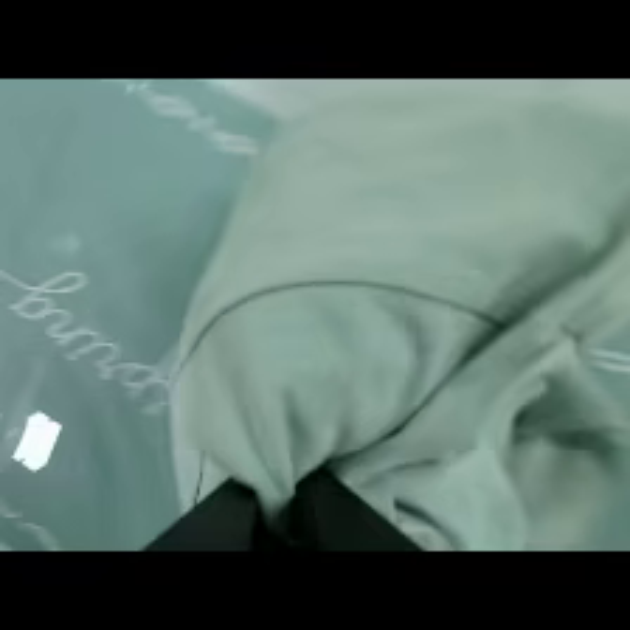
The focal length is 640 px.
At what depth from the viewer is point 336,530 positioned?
0.465 feet

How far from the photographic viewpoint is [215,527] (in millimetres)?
141
